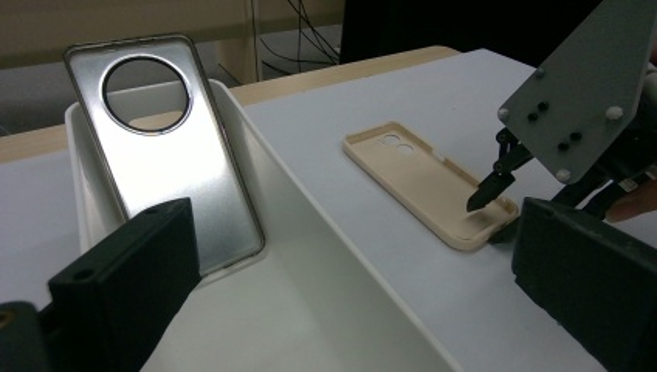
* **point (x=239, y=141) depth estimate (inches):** 9.2
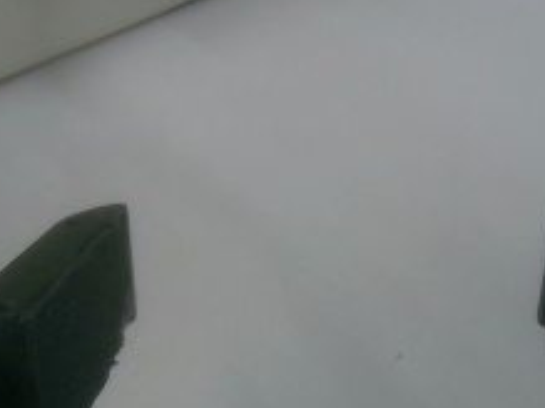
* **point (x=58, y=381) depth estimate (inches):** 2.8
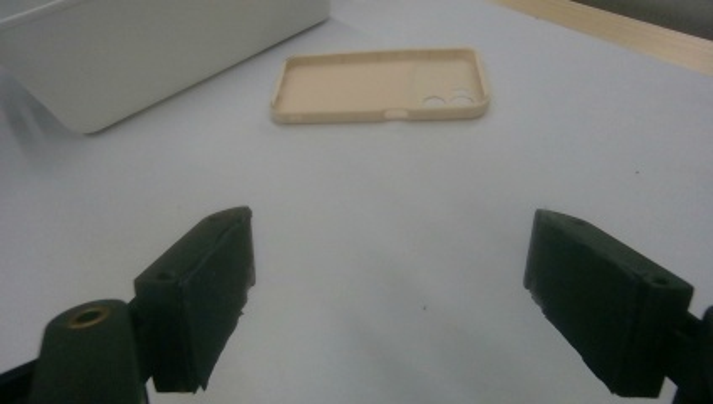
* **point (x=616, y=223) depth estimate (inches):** 7.9
